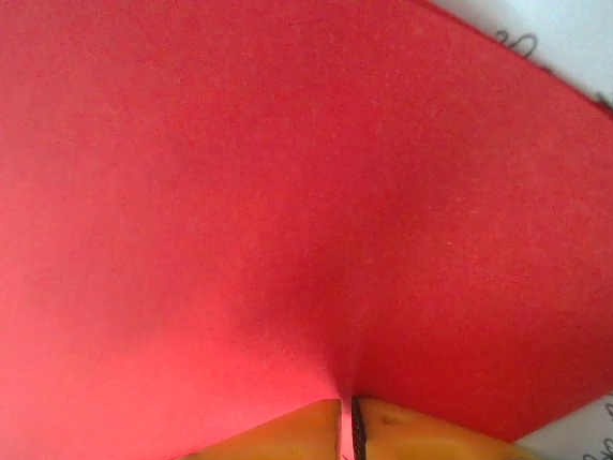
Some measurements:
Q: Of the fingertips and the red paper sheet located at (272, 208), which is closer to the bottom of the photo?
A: The fingertips.
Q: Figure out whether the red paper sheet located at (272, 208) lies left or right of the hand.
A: Left.
